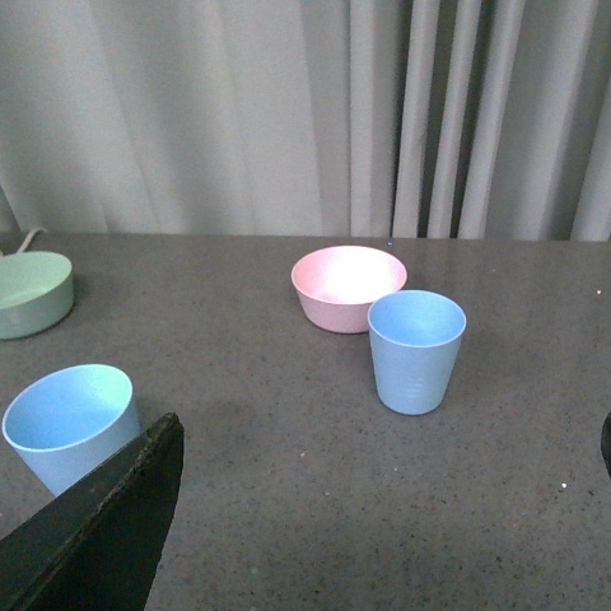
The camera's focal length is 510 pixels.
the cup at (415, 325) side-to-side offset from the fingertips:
48 mm to the right
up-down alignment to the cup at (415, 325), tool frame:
159 mm down
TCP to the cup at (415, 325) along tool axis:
296 mm
